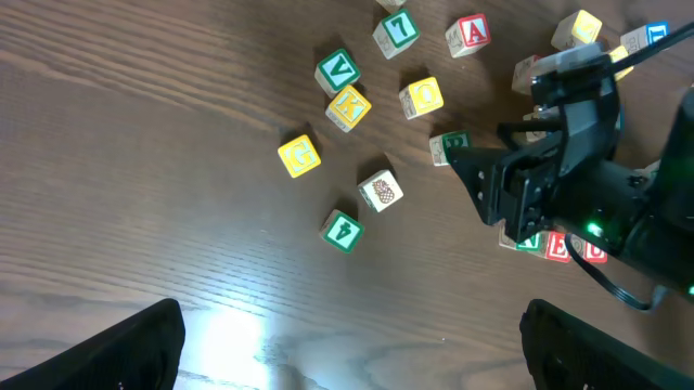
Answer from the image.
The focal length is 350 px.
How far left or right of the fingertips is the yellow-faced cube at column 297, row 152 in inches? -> left: 2 in
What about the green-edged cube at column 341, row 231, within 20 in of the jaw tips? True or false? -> true
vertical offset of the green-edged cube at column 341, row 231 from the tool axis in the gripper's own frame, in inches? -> down: 4 in
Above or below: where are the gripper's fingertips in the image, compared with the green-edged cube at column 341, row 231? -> below
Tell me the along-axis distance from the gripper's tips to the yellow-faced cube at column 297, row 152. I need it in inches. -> about 9 in
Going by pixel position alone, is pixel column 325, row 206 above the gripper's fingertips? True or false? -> true
